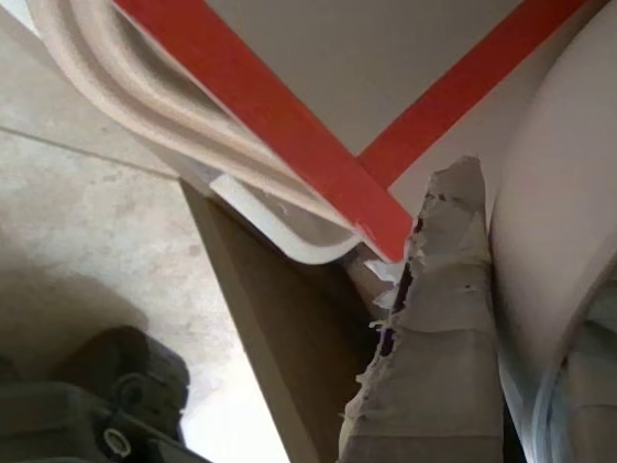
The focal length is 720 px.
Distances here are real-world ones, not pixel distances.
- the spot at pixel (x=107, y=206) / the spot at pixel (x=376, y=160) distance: 22.3 inches
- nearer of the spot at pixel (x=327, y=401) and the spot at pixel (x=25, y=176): the spot at pixel (x=327, y=401)
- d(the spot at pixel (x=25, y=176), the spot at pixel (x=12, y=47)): 4.2 inches
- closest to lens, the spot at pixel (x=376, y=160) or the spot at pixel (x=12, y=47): the spot at pixel (x=376, y=160)
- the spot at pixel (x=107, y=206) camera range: 26.3 inches
